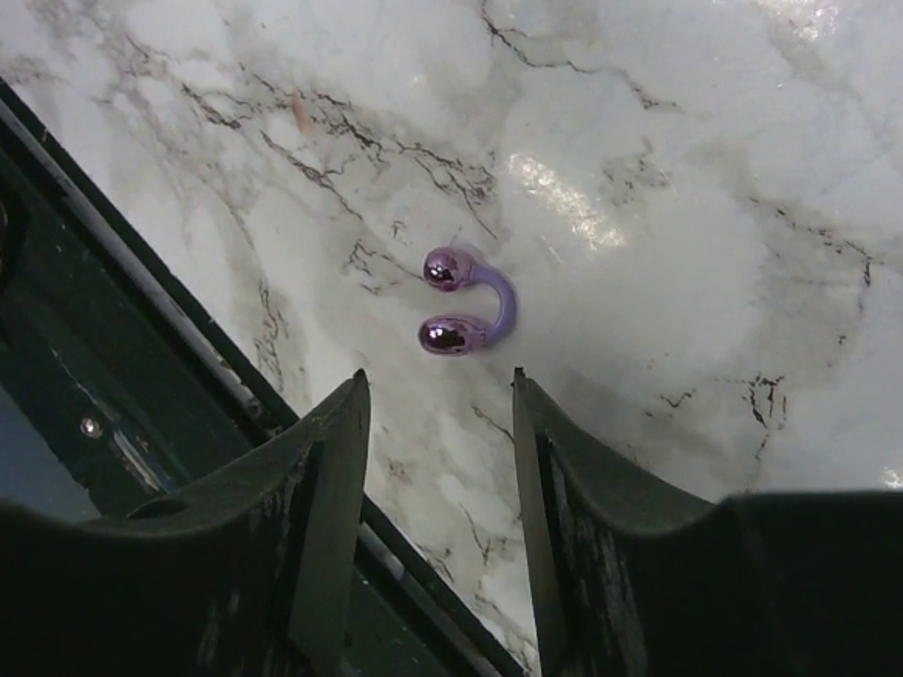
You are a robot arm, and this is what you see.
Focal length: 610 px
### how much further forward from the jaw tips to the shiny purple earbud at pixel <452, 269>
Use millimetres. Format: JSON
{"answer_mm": 35}

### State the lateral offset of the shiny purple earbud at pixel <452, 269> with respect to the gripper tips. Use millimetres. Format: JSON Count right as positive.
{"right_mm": 3}

